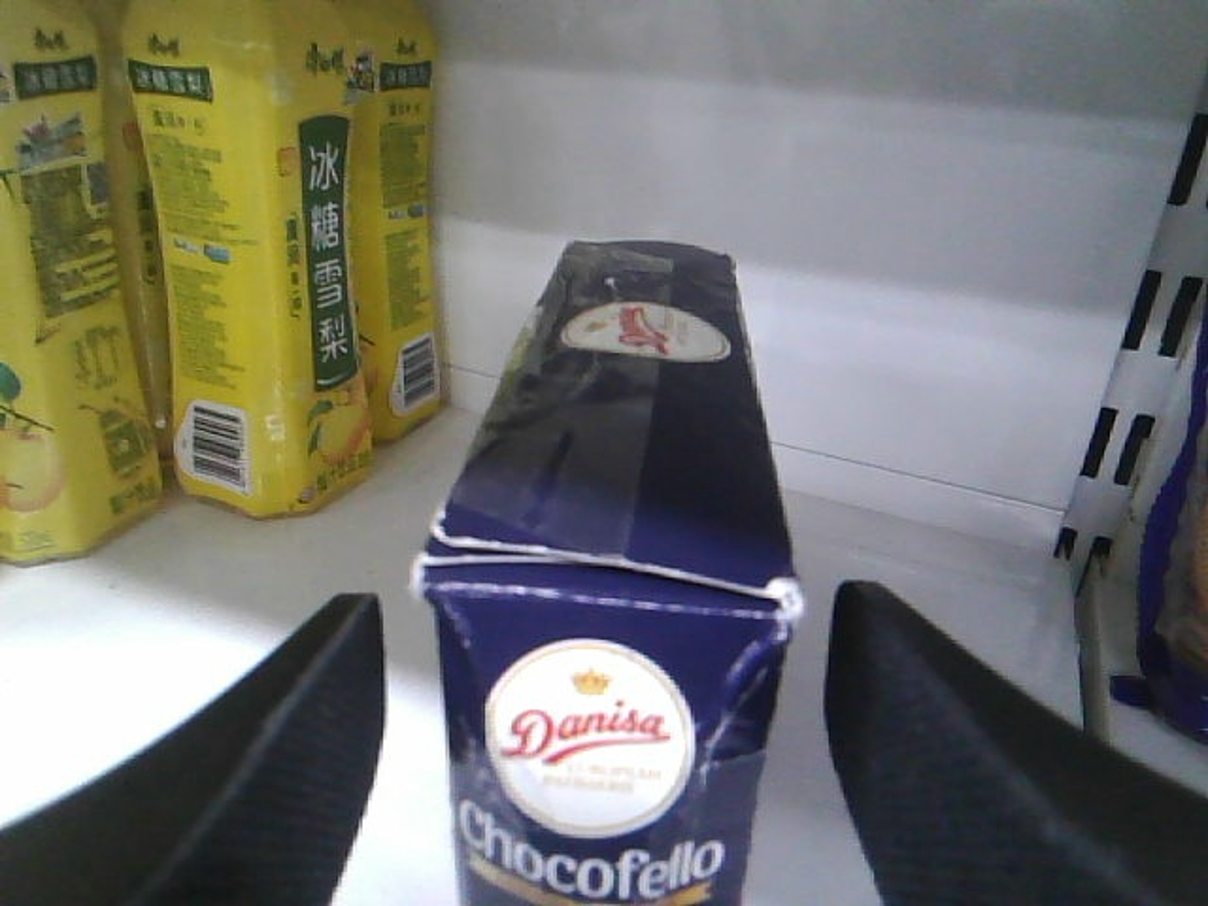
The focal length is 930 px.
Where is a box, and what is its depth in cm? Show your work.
Position in the image: (606, 576)
Edges: (416, 573), (793, 573)
Size in pixels = 793 - 416 = 377 px
Physical size ≈ 4.1 cm
Distance = focal length × physical size / size in pixels = 930 × 4.1 / 377 = 10.1 cm
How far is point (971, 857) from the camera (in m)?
0.080
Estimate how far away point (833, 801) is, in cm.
23.3
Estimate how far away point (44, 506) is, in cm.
29.0
